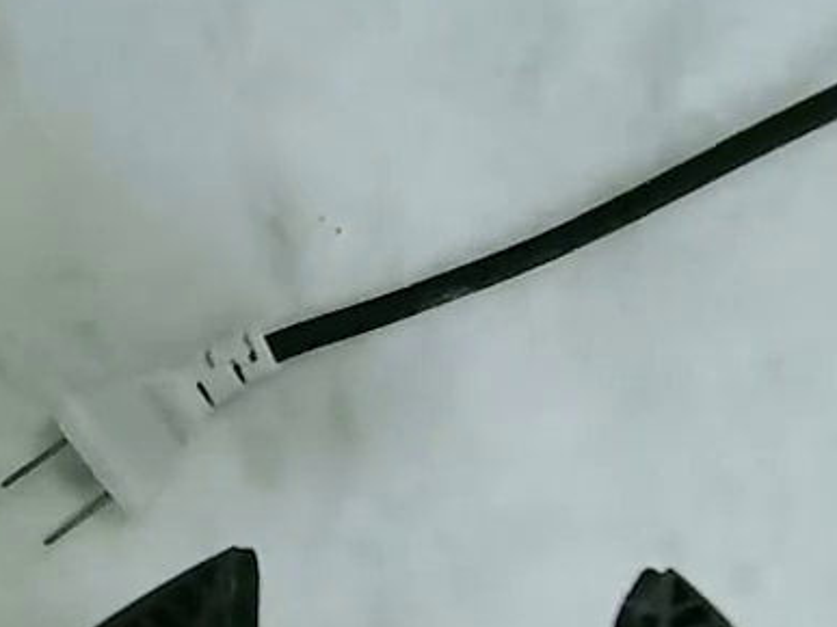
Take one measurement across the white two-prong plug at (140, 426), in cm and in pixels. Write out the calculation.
True size ≈ 2.0 cm
Edge pixels: (123, 381), (162, 484)
Apparent size = √((162 - 123)² + (484 - 381)²) = 110 px
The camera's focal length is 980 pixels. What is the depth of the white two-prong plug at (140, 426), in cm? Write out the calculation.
Depth = focal length × true size / apparent size = 980 × 2.0 / 110 = 17.8 cm
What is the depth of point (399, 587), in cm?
18.0
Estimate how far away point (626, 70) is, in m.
0.156
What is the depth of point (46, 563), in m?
0.191
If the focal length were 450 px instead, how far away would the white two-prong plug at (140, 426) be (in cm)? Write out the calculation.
Depth = focal length × true size / apparent size = 450 × 2.0 / 110 = 8.2 cm
